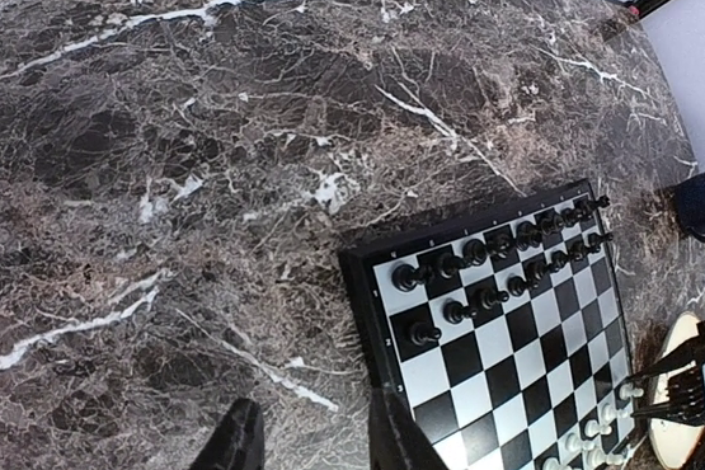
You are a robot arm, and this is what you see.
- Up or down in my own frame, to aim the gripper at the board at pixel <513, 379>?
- Down.
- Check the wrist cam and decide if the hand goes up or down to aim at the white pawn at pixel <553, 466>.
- Down.
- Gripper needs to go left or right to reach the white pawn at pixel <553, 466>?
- Right.
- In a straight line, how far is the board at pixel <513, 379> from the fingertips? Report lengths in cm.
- 25.4 centimetres.
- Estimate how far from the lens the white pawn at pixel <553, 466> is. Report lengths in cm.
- 25.7 centimetres.
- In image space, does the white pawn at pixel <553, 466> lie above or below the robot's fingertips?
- Below.
